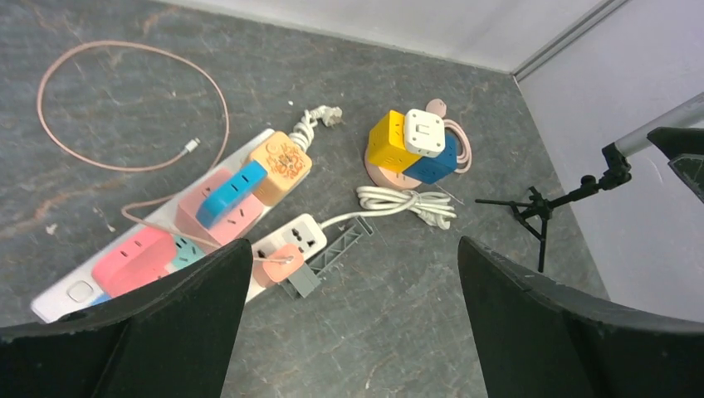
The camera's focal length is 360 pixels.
### Find the displacement vector from the gripper fingertips to the socket strip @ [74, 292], in cm, with components along the camera axes, x right, y down, z forward.
-24.4, 6.2, 15.9

